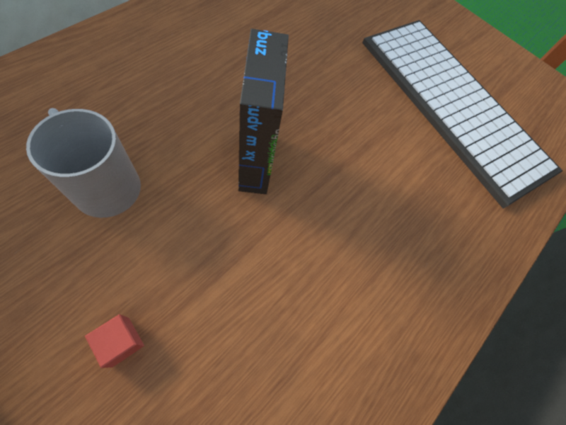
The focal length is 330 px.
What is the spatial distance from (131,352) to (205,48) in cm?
45.1

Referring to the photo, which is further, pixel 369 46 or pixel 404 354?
pixel 369 46

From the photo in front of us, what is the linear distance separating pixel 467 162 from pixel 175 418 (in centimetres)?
50.5

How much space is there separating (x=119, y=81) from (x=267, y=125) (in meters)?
0.303

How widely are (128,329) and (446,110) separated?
0.534m

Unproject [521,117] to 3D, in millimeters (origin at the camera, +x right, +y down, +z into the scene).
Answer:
(405, -161, 567)

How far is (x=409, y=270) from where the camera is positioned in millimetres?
428

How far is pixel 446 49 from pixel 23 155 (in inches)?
26.55

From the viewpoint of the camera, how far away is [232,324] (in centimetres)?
37.4

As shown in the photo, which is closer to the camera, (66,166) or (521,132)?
(66,166)

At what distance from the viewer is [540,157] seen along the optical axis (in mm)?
513

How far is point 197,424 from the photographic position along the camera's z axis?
0.332 meters

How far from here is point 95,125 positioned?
363 mm

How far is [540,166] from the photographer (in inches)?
19.90

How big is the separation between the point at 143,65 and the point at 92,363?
16.15 inches

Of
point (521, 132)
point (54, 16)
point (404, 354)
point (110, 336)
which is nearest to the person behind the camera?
point (110, 336)

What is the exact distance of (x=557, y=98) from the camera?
1.963 ft

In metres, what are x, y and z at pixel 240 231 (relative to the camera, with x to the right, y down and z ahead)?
(-0.054, 0.024, 0.419)

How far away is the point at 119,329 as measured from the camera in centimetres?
32.6

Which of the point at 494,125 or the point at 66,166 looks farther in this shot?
the point at 494,125

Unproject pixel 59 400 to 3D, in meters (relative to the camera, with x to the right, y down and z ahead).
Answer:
(-0.218, 0.183, 0.325)

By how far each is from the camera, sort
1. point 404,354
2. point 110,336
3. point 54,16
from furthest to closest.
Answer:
1. point 54,16
2. point 404,354
3. point 110,336

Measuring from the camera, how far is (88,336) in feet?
1.050
